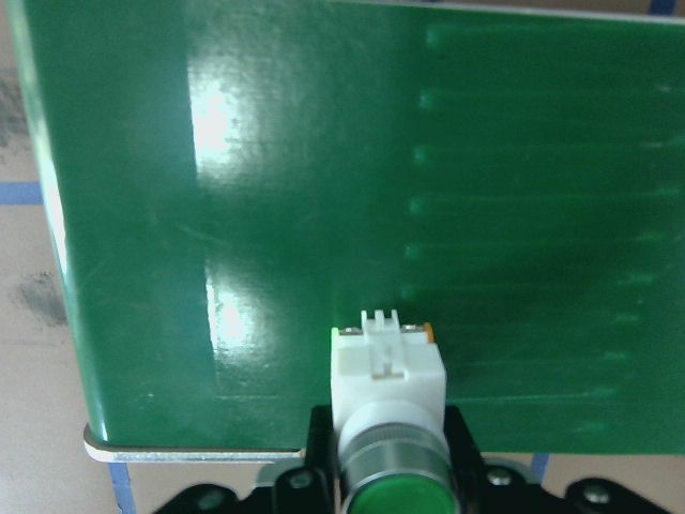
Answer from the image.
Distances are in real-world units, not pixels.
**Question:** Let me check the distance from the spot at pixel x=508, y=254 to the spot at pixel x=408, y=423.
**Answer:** 6 cm

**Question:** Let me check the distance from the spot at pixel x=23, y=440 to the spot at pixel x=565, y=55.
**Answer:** 31 cm

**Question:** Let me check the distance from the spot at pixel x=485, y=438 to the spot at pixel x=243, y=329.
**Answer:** 10 cm

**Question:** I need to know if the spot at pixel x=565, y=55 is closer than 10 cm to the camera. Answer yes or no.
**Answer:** no

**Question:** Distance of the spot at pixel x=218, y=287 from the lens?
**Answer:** 16 cm

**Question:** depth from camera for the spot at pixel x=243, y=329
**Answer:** 16 cm

